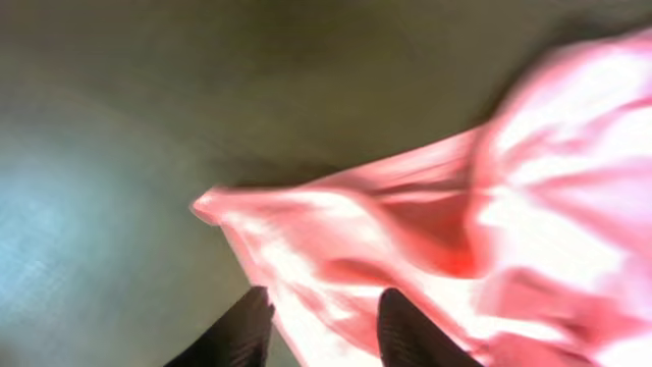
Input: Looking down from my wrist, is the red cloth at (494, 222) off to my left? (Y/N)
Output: N
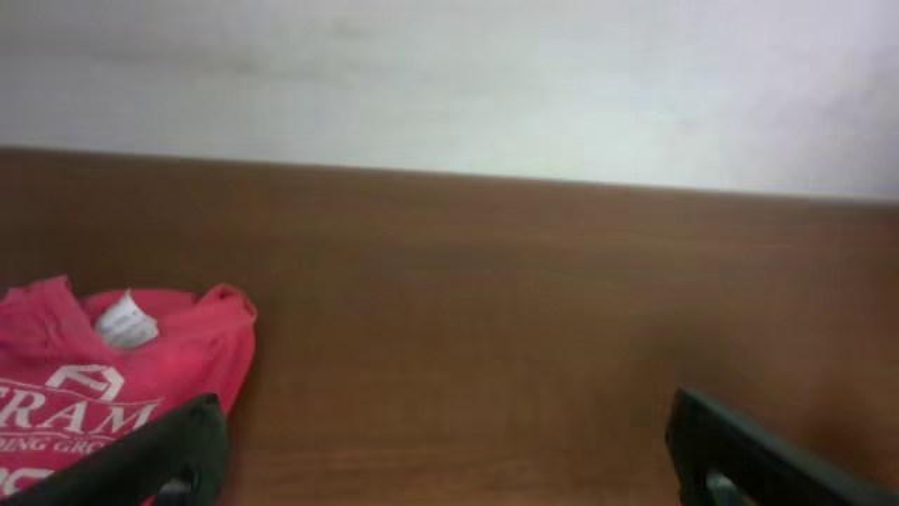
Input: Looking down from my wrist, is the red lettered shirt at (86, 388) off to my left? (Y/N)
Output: Y
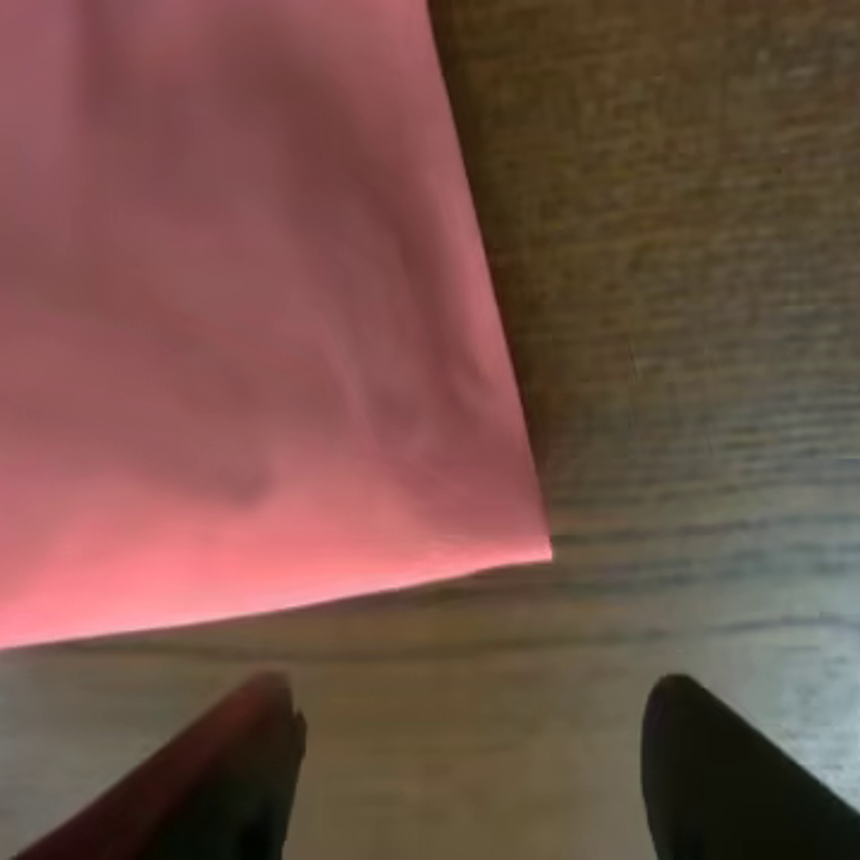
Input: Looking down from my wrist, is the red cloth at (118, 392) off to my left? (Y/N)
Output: Y
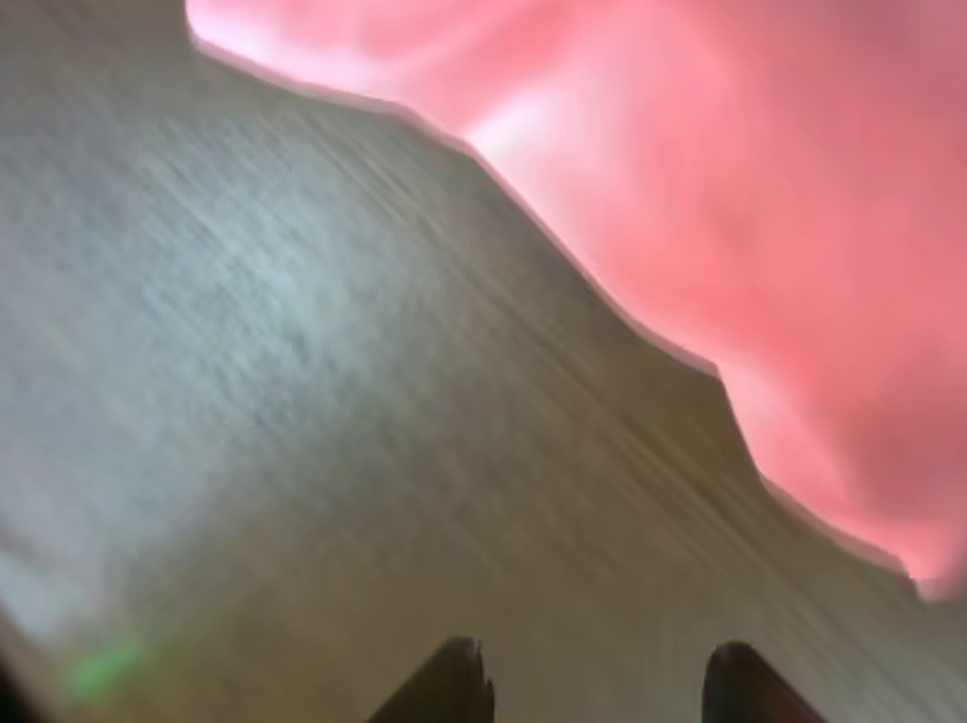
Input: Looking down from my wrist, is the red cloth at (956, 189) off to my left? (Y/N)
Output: N
